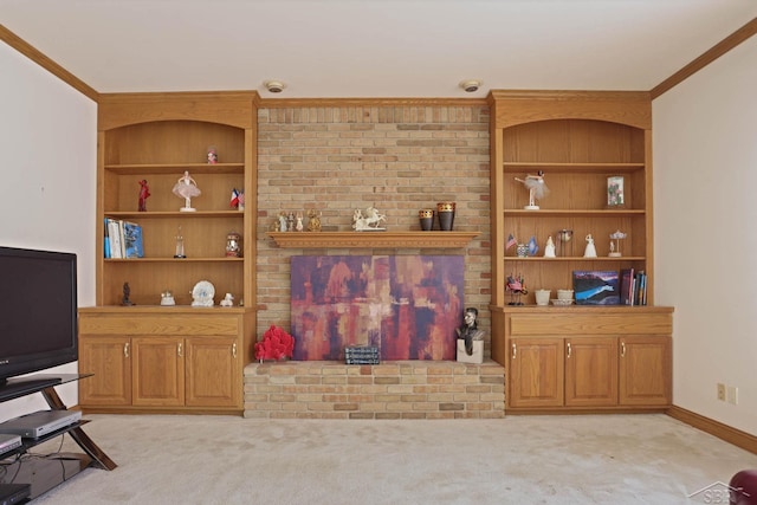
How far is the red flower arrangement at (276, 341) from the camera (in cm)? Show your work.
Edges: (254, 345), (294, 345)
Real size ≈ 32.4 cm
Apparent size = 294 - 254 = 40 px
Focal length ≈ 490 px
Distance = focal length · real size / apparent size = 490 · 32.4 / 40 = 396.9 cm
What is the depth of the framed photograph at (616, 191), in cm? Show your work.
Edges: (615, 175), (615, 206)
Real size ≈ 26.7 cm
Apparent size = 206 - 175 = 31 px
Distance = focal length · real size / apparent size = 490 · 26.7 / 31 = 422.0 cm
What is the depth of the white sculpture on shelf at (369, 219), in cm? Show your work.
Edges: (352, 219), (386, 219)
Real size ≈ 28.5 cm
Apparent size = 386 - 352 = 34 px
Distance = focal length · real size / apparent size = 490 · 28.5 / 34 = 410.7 cm
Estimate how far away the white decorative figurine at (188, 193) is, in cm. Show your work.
Edges: (180, 177), (194, 211)
Real size ≈ 31.7 cm
Apparent size = √((194 - 180)² + (211 - 177)²) = 37 px
Distance = focal length · real size / apparent size = 490 · 31.7 / 37 = 419.8 cm
